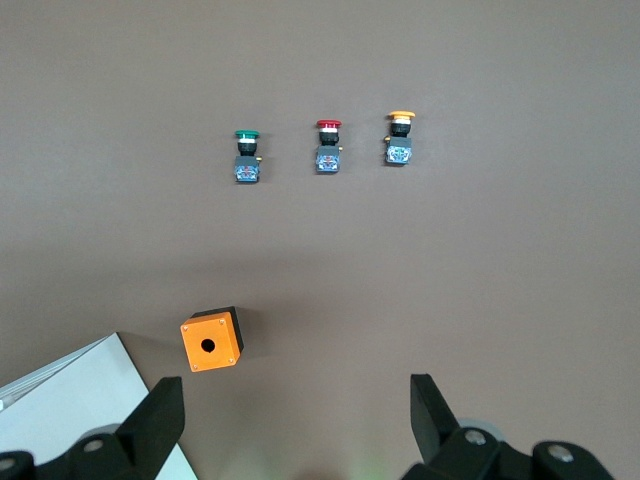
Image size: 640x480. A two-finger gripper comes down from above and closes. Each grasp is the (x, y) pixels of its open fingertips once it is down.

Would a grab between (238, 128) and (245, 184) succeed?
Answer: Yes

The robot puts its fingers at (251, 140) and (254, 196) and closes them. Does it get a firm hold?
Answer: No

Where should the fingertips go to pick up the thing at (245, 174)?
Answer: [[232, 156], [265, 157]]

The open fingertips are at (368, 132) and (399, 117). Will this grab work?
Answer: No

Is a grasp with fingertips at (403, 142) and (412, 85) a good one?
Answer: No

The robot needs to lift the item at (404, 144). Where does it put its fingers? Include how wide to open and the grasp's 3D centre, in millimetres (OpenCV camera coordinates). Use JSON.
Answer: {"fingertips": [[380, 136], [415, 140]], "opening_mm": 55, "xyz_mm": [118, -161, 604]}

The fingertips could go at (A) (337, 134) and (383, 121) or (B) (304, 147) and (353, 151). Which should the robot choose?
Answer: B

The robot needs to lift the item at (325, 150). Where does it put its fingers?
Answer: [[311, 146], [345, 147]]

